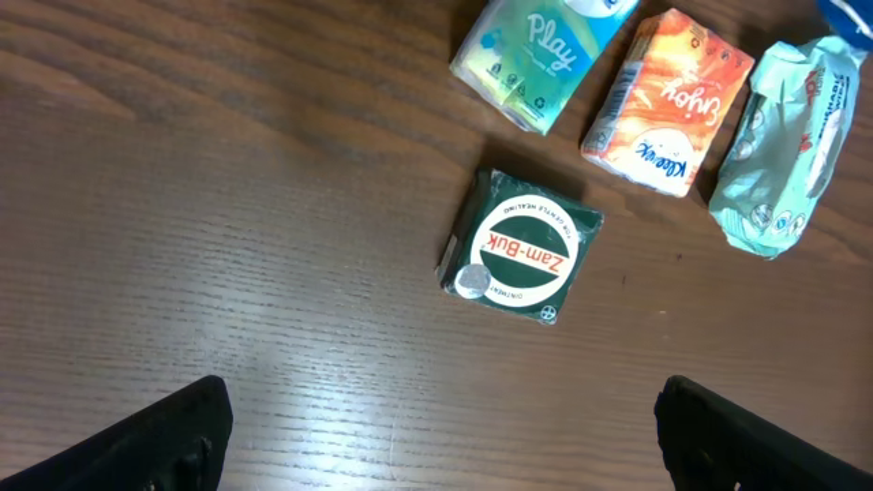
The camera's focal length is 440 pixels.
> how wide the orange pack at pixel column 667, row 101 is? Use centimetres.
5.4 centimetres, roughly.
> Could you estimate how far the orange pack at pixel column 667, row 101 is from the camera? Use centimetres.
It's 20.4 centimetres away.
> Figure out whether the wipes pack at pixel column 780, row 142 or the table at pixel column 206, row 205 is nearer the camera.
It's the table.
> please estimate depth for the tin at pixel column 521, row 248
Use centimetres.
Roughly 20.7 centimetres from the viewpoint.
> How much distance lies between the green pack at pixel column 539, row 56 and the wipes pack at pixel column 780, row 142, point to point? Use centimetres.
Roughly 15.0 centimetres in a straight line.
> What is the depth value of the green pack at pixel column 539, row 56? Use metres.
Approximately 0.183 metres.
